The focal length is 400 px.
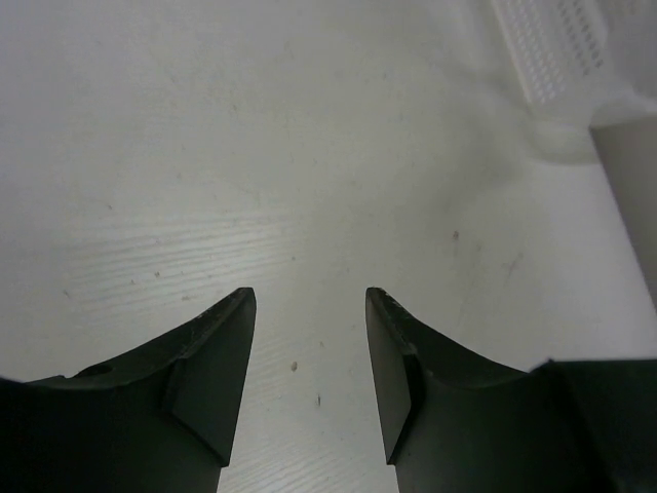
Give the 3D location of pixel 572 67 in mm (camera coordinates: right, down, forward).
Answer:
(279, -205, 439)

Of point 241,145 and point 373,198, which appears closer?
point 241,145

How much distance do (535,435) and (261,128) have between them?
0.879 feet

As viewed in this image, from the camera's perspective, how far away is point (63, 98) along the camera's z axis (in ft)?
0.707

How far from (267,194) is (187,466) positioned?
8.06 inches

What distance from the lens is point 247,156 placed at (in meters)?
0.267

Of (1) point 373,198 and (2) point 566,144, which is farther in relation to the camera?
(2) point 566,144

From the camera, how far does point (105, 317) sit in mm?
200

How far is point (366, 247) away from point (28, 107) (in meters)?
0.222

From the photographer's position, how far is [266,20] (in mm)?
306

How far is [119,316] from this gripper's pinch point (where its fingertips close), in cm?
11.4

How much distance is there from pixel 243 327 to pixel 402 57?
347mm

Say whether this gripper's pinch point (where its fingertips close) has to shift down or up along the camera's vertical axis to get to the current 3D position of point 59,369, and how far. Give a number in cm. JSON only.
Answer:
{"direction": "down", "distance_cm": 3.8}

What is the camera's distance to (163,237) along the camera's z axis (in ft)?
0.740

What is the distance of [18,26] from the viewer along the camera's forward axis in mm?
213

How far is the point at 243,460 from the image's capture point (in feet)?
0.717

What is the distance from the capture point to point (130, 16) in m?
0.248

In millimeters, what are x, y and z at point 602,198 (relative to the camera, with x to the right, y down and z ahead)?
(389, -74, 548)

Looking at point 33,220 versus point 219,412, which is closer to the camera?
point 219,412

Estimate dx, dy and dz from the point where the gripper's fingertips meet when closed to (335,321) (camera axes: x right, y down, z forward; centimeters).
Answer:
(1.4, 3.1, 12.2)

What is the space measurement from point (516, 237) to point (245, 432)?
33.2cm

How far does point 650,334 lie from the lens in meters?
0.526

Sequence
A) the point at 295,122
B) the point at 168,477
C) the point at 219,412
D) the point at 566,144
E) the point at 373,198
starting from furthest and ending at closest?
the point at 566,144
the point at 373,198
the point at 295,122
the point at 219,412
the point at 168,477

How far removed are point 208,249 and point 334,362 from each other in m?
0.109

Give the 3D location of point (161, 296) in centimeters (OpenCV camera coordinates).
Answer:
(-8.7, 2.4, 21.7)

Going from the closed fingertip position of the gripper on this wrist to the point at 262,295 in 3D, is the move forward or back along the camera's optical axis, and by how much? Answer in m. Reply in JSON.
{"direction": "forward", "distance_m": 0.098}

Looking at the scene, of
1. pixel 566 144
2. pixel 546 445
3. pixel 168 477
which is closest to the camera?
pixel 546 445
